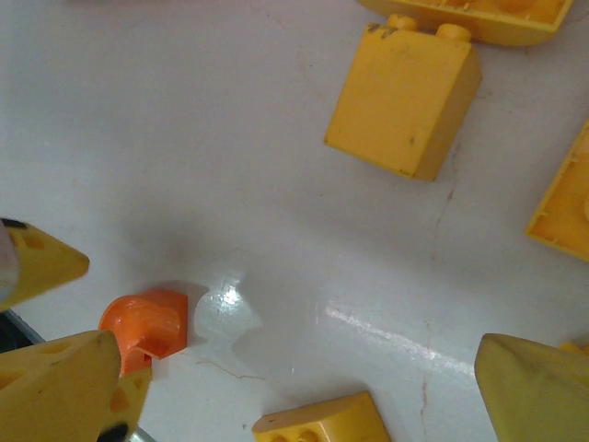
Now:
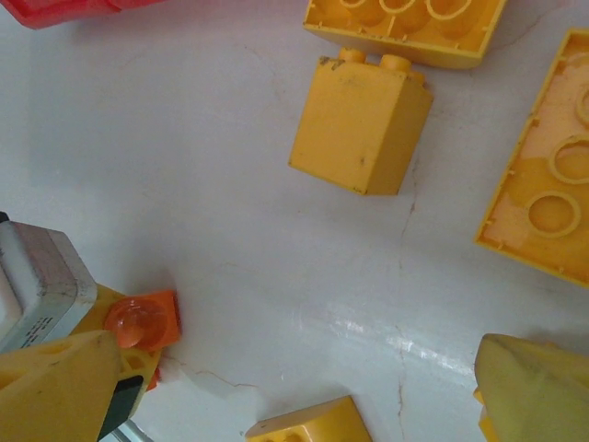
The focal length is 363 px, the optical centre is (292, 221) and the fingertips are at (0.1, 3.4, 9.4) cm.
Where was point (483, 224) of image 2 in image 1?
[538, 215]
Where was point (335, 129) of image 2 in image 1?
[383, 104]
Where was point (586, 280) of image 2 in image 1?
out of view
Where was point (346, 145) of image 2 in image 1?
[394, 122]
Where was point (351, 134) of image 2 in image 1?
[400, 111]
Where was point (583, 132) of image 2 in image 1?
out of view
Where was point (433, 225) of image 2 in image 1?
[473, 215]
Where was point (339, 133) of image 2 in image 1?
[386, 108]
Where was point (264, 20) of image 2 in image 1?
out of view
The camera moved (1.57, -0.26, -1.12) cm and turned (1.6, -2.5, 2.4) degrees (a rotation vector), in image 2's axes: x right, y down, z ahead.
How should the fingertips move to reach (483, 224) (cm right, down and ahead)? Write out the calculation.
Match in image 1: (538, 215)
Lens distortion: small
Without the rotation = (538, 215) rotated by (-1.6, 2.5, -2.4) degrees = (561, 214)
Disparity in x = 561 - 483 = 78 px
Pixels from centre = 561 - 292 = 269 px
Depth = (focal length * move right - pixels from centre * move ahead) / disparity = (363 * 1.57 - 269 * (-1.12)) / 78 = (569.91 - (-301.28)) / 78 = 871.19 / 78 = 11.2 cm
Right of the camera = (x - centre x) * depth / focal length = (483 - 292) * 11.2 / 363 = 5.9 cm
Down from the camera = (y - centre y) * depth / focal length = (224 - 221) * 11.2 / 363 = 0.1 cm
From the fingertips = (right, down, depth) - fingertips = (5.9, 0.1, 11.2) - (0.1, 3.4, 9.4) = (5.8, -3.3, 1.8) cm
Between the fingers? no
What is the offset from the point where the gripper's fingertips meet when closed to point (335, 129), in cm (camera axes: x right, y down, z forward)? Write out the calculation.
Match in image 1: (383, 104)
Lens distortion: small
Without the rotation = (383, 104) rotated by (-1.6, 2.5, -2.4) degrees = (394, 110)
Disparity in x = 394 - 335 = 59 px
Pixels from centre = 394 - 292 = 102 px
Depth = (focal length * move right - pixels from centre * move ahead) / disparity = (363 * 1.57 - 102 * (-1.12)) / 59 = (569.91 - (-114.24)) / 59 = 684.15 / 59 = 11.6 cm
Right of the camera = (x - centre x) * depth / focal length = (335 - 292) * 11.6 / 363 = 1.4 cm
Down from the camera = (y - centre y) * depth / focal length = (129 - 221) * 11.6 / 363 = -2.9 cm
From the fingertips = (right, down, depth) - fingertips = (1.4, -2.9, 11.6) - (0.1, 3.4, 9.4) = (1.3, -6.3, 2.2) cm
Between the fingers? no
